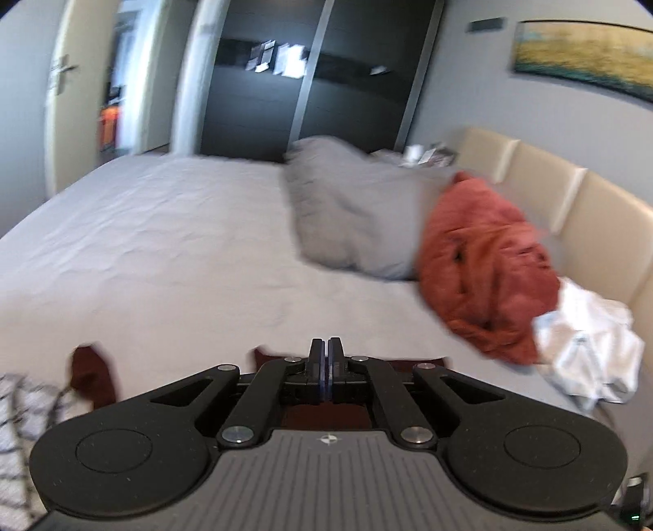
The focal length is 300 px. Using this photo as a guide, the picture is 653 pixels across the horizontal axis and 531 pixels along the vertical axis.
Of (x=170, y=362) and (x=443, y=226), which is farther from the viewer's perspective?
(x=443, y=226)

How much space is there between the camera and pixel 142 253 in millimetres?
597

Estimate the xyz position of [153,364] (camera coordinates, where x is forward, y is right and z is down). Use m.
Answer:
(0.380, -0.257, 0.133)

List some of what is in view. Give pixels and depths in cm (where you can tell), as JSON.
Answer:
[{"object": "rust-orange garment", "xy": [482, 278], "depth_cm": 60.1}, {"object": "grey pillow", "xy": [355, 213], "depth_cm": 84.5}, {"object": "white garment", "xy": [588, 339], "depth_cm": 53.0}, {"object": "beige headboard", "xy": [571, 196], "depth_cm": 96.9}, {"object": "shirt", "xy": [408, 364]}, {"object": "patterned cloth", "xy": [21, 413]}]

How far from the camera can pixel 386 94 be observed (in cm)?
228.0

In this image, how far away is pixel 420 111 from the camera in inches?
92.13

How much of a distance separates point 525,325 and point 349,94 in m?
2.330

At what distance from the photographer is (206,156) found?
2.252m

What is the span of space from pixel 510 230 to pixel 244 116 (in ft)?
7.262

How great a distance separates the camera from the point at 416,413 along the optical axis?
0.221 ft

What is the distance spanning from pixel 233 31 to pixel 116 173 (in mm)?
1687

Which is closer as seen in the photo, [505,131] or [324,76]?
[505,131]

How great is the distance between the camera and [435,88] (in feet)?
6.975

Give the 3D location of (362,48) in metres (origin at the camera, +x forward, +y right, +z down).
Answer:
(2.032, 0.278, -1.857)

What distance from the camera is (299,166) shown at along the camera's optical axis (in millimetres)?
1135

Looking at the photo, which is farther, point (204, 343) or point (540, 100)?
point (540, 100)

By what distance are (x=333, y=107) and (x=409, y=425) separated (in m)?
2.606

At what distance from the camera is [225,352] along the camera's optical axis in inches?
17.45
